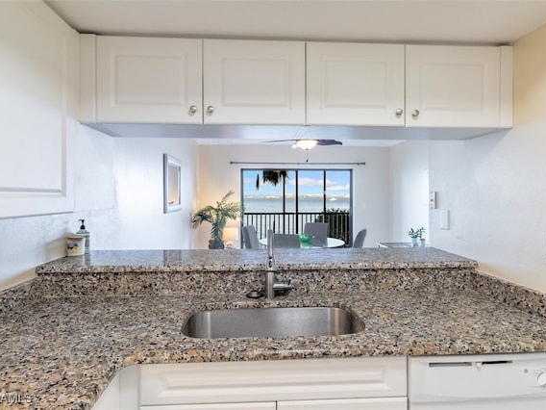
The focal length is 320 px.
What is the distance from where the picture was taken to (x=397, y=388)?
105 cm

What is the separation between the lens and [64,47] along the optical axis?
50.2 inches

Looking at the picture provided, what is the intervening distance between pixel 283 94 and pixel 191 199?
4.47 metres

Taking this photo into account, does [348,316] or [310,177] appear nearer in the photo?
[348,316]

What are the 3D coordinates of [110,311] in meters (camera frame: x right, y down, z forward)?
(-0.67, 0.43, 1.33)

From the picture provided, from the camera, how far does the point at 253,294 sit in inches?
59.8

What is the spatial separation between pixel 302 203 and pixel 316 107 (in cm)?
525

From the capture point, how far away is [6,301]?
4.12 ft

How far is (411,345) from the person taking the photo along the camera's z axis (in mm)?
1034

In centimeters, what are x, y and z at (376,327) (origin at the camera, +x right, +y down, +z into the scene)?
(37, 44, 116)

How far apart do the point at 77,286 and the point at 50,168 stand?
0.63 meters

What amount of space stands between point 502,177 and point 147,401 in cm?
171

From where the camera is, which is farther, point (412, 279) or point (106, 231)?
point (106, 231)

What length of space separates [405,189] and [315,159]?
1750 millimetres

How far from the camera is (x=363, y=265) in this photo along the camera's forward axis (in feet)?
5.24

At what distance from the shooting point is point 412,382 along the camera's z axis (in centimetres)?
105

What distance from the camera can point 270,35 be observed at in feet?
4.60

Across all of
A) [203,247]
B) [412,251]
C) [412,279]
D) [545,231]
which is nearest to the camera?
[545,231]

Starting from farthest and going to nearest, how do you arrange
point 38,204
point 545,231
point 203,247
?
1. point 203,247
2. point 545,231
3. point 38,204

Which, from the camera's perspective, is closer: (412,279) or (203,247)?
(412,279)

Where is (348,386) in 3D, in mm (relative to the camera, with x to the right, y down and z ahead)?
(243, 583, 1044)

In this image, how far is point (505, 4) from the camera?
1.20m

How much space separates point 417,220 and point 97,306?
4.94 m
